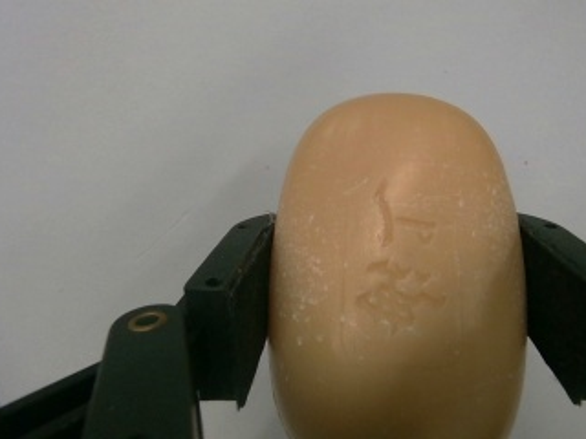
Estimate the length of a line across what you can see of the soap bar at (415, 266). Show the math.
True span ~ 5.2 cm
Edges: (271, 266), (522, 266)
Span in the image = 522 - 271 = 251 px
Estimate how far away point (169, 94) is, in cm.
18.1
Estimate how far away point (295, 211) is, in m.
0.08
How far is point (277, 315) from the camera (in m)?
0.08
